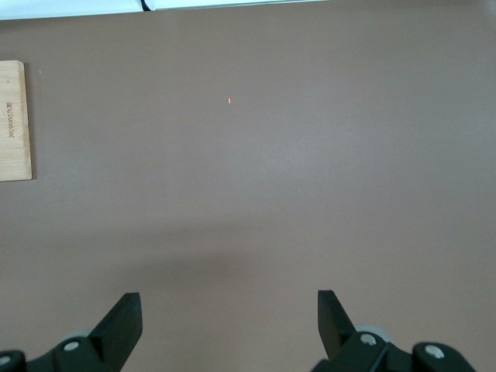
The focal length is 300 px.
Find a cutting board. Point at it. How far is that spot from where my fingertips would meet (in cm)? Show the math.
Where the fingertips would meet: pixel (230, 296), depth ≈ 16.4 cm
Cutting board: pixel (14, 133), depth ≈ 59.0 cm
Forward = object depth - fingertip depth = 59.0 - 16.4 = 42.6 cm
Right of the fingertips ≈ -45.7 cm
Down from the fingertips ≈ -16.6 cm
Distance = √(forward² + right² + down²) = √(42.6² + (-45.7)² + (-16.6)²) = 64.6 cm
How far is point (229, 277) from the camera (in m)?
0.610
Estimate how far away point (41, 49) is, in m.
0.606
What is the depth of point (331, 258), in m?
0.611
